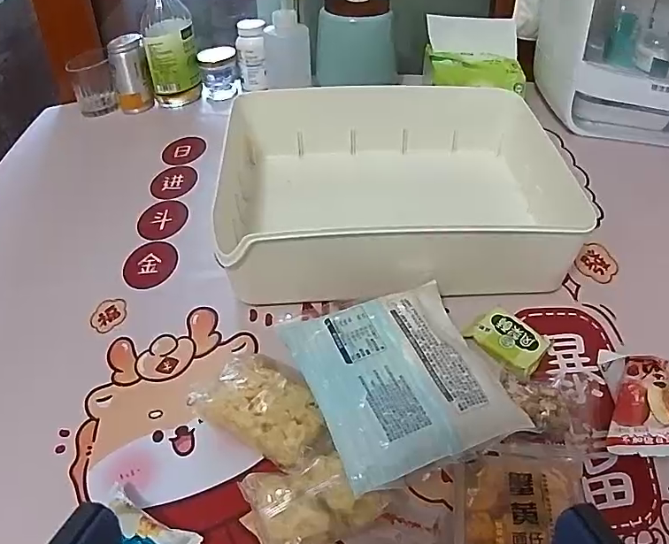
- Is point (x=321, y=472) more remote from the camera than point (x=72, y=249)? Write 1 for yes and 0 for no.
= 0
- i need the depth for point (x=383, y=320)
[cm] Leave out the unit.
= 38.5
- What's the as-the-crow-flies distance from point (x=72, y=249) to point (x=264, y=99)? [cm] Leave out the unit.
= 26.0
